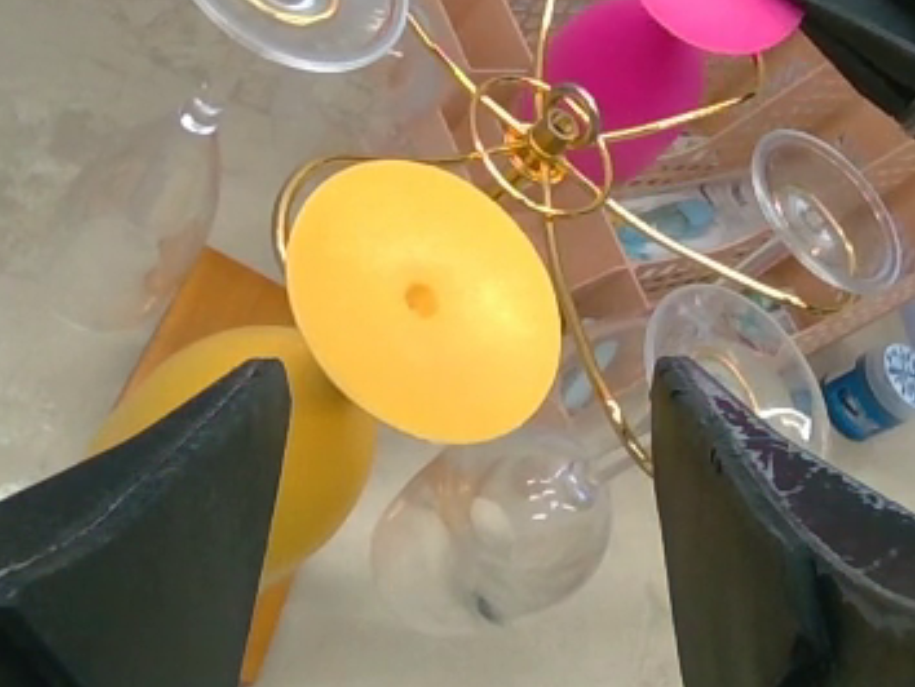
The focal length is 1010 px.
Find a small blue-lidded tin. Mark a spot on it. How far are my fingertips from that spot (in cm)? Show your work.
Where the fingertips would meet: at (469, 379), depth: about 14.8 cm
Small blue-lidded tin: at (887, 388), depth: about 80.5 cm
Forward = object depth - fingertip depth = 80.5 - 14.8 = 65.7 cm
Right of the fingertips: about 30.0 cm
Down from the fingertips: about 11.8 cm
Straight-line distance = sqrt(forward^2 + right^2 + down^2) = sqrt(65.7^2 + 30.0^2 + 11.8^2) = 73.2 cm
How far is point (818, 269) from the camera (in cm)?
34.5
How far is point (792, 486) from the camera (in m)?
0.09
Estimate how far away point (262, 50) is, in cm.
25.7
